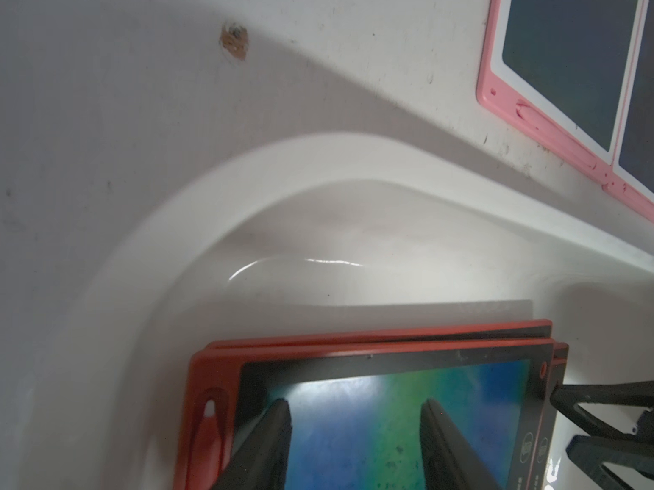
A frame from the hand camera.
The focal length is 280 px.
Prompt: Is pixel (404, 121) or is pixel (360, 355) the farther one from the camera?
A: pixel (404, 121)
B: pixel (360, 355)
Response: A

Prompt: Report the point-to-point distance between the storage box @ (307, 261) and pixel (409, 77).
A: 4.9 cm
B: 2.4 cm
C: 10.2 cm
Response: C

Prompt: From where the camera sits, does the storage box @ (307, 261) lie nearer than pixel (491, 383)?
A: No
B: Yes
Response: B

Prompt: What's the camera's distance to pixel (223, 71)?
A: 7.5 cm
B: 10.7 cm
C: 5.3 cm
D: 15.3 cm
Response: B

